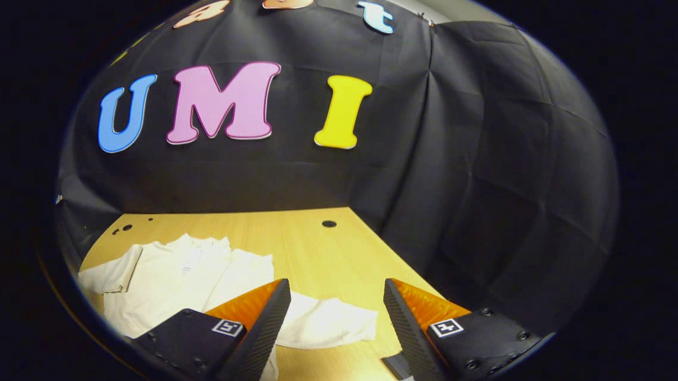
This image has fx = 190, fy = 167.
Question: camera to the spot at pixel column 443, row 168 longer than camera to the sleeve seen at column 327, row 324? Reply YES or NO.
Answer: YES

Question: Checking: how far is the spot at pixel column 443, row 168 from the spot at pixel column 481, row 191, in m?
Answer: 0.200 metres

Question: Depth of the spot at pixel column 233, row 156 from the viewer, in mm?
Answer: 546 millimetres

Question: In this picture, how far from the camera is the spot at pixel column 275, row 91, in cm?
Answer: 49.7 centimetres

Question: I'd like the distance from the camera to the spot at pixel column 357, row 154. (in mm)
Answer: 754 millimetres

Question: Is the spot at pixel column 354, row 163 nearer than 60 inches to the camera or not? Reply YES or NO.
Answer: YES

